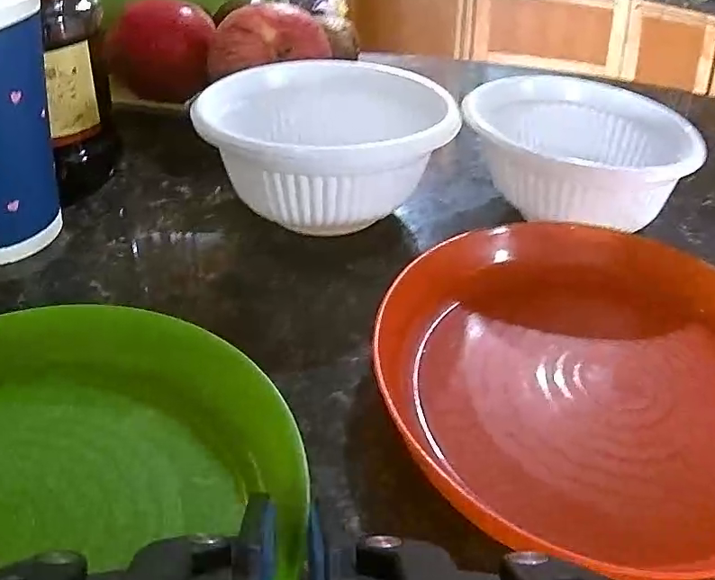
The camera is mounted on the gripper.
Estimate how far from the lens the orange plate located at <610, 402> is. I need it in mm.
~246 millimetres

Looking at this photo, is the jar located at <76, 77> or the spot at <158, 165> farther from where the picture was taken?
The spot at <158, 165>

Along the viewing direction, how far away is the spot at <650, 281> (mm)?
~295 millimetres

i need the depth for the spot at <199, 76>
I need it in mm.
~430 millimetres

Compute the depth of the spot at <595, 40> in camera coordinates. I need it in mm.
~2379 millimetres

